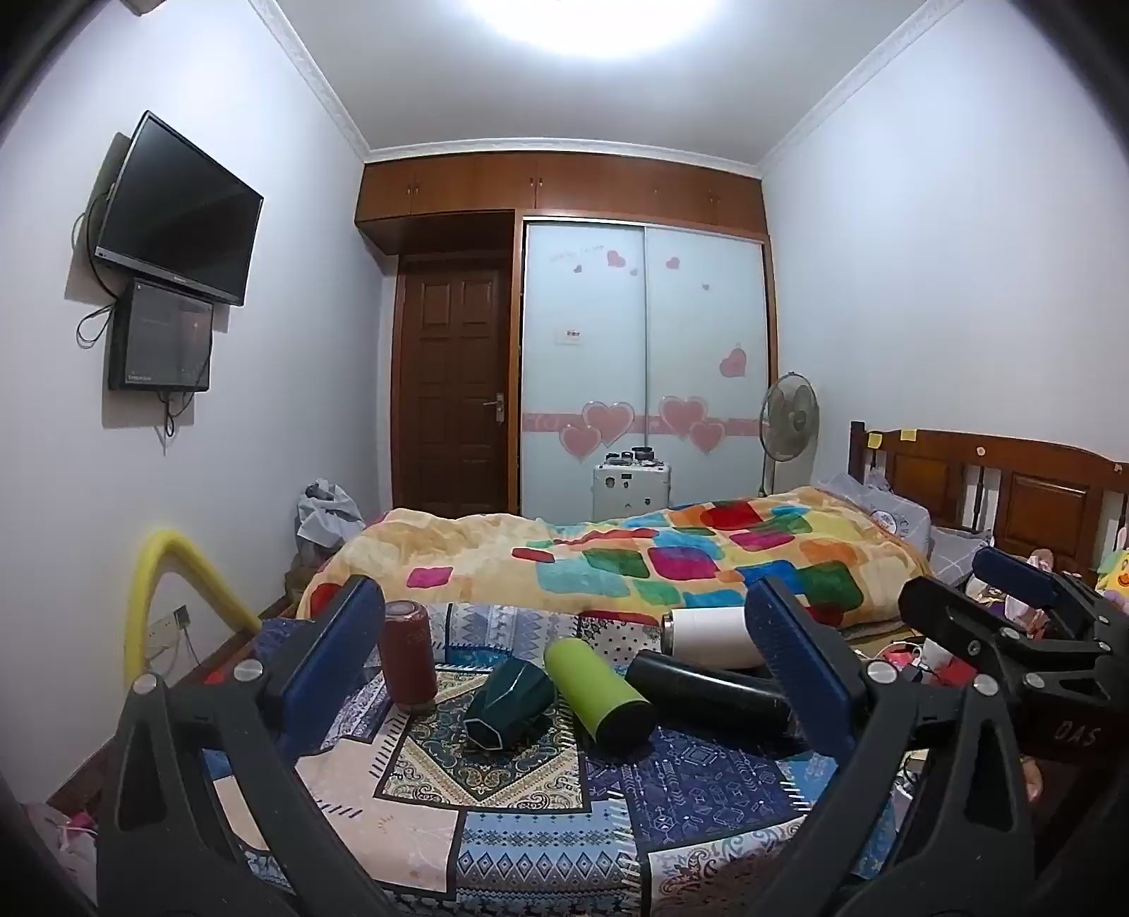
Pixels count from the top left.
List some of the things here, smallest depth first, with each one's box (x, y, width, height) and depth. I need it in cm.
green cylinder: [544, 638, 112, 116]; 34.0 cm
black cylinder: [625, 650, 167, 89]; 34.9 cm
dark green cup: [463, 657, 93, 94]; 37.1 cm
red can: [378, 600, 59, 112]; 38.8 cm
white cylinder: [670, 607, 94, 62]; 46.5 cm
colorful blanket: [298, 487, 631, 144]; 88.0 cm
electric fan: [760, 373, 59, 123]; 186.2 cm
white suitcase: [591, 462, 80, 59]; 199.6 cm
brown wooden door: [356, 160, 59, 62]; 212.4 cm
brown wooden door: [412, 153, 124, 61]; 215.7 cm
brown wooden door: [536, 153, 117, 62]; 220.5 cm
brown wooden door: [651, 162, 64, 62]; 223.3 cm
brown wooden door: [710, 171, 56, 62]; 225.5 cm
brown wooden door: [393, 262, 114, 256]; 290.9 cm

